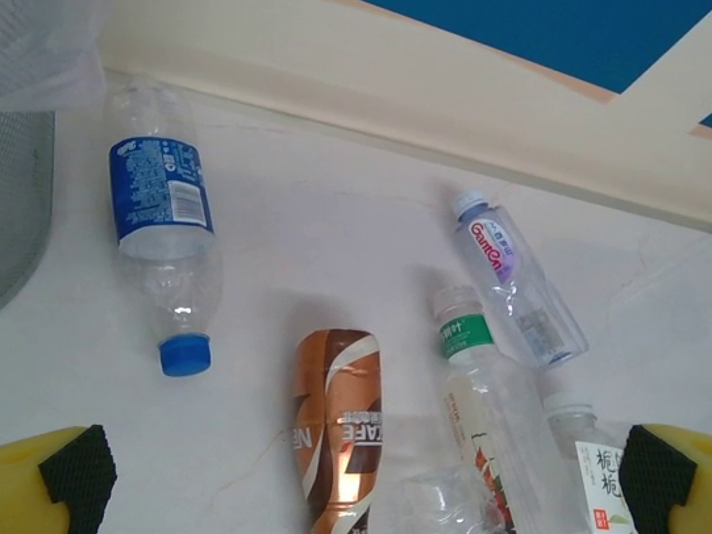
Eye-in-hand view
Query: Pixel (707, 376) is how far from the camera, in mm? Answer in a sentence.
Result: Along the camera's viewing axis, pixel (707, 376) is 575 millimeters out.
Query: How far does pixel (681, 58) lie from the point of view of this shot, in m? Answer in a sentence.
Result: The z-distance from the camera to pixel (681, 58) is 0.508 meters.
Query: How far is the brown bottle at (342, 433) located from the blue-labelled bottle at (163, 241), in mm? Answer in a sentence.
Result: The blue-labelled bottle at (163, 241) lies at a distance from the brown bottle at (342, 433) of about 171 millimeters.
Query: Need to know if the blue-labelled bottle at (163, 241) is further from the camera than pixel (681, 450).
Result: yes
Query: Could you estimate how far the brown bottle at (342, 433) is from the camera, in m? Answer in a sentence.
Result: The distance from the camera to the brown bottle at (342, 433) is 0.319 meters.
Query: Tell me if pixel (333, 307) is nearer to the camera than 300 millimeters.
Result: no
